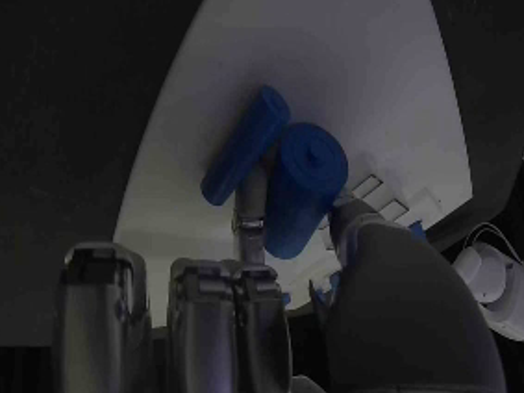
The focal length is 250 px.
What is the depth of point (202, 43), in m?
0.070
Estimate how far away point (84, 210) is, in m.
0.109
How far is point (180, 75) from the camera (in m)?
0.075
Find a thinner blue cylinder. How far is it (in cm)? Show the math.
Location: (243, 149)
Opposite edges: (206, 199), (280, 95)
Apparent size = sqrt((280 - 206)^2 + (199 - 95)^2) = 128 px
True size: about 5.0 cm
Depth = focal length * true size / apparent size = 250 * 5.0 / 128 = 9.8 cm
